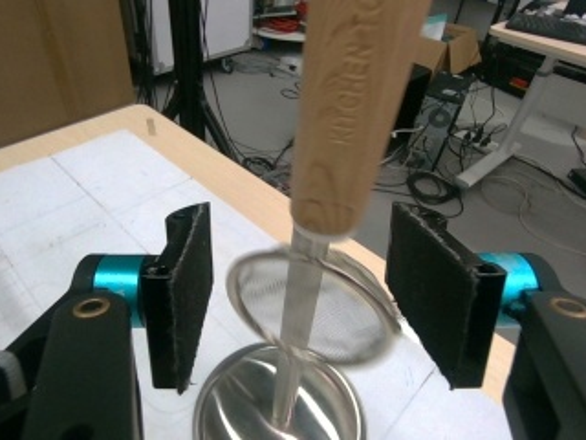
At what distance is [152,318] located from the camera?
7.3 centimetres

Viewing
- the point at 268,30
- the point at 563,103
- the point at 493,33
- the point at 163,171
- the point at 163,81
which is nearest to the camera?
the point at 163,171

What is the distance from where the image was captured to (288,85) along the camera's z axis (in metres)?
2.402

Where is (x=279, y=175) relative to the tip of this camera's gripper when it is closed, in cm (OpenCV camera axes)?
(-6.2, -19.8, 159.1)

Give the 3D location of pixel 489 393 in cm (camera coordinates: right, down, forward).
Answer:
(18.0, 15.9, 38.0)

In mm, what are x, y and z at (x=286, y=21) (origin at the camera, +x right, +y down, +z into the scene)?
(-50, -1387, 2773)

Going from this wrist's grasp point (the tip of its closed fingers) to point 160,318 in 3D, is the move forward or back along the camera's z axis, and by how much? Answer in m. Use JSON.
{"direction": "back", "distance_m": 0.040}

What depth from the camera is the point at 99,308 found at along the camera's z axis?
6.3 cm

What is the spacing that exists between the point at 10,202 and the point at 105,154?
6.08 inches

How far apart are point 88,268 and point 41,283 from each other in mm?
426

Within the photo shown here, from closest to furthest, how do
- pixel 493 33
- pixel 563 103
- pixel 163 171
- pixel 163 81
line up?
pixel 163 171 < pixel 493 33 < pixel 563 103 < pixel 163 81

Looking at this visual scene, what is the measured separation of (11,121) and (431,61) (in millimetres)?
2121

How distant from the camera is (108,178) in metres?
0.565

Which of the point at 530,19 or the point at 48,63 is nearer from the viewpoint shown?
the point at 530,19

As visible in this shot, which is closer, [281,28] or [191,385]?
[191,385]

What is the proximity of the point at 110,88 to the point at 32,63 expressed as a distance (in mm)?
390

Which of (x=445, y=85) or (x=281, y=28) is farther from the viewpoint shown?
(x=281, y=28)

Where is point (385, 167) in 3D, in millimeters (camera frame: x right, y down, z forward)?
(399, -228, 1783)

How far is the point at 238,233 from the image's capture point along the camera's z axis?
0.505 metres

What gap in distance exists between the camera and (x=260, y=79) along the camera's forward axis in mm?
2436

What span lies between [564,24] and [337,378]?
1.487m

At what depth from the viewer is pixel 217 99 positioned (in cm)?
211.3

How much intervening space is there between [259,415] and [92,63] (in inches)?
77.98

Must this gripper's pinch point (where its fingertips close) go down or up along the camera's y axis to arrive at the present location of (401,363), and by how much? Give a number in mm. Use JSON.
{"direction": "down", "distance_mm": 132}

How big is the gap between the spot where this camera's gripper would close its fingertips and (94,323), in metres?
0.062

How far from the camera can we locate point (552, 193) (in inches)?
68.00

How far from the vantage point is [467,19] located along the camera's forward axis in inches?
109.11
